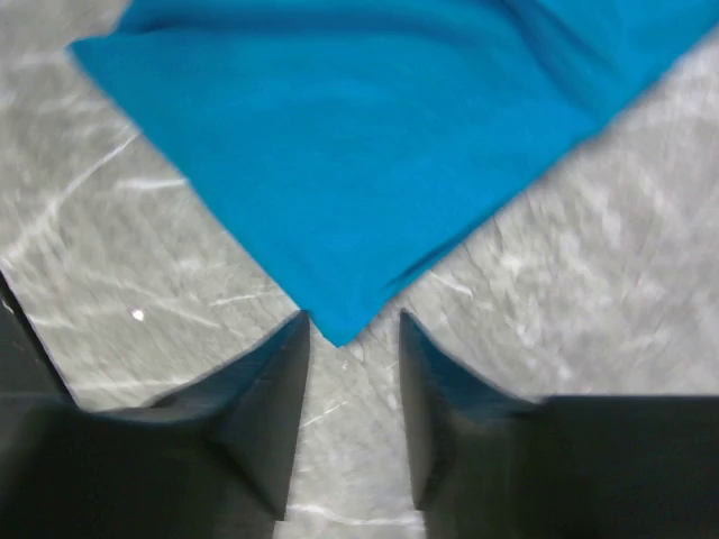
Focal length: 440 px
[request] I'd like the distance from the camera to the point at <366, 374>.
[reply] approximately 0.268 m
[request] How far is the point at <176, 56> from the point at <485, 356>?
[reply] approximately 0.245 m
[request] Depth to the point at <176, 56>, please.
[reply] approximately 0.245 m
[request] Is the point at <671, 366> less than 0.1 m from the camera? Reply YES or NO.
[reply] NO
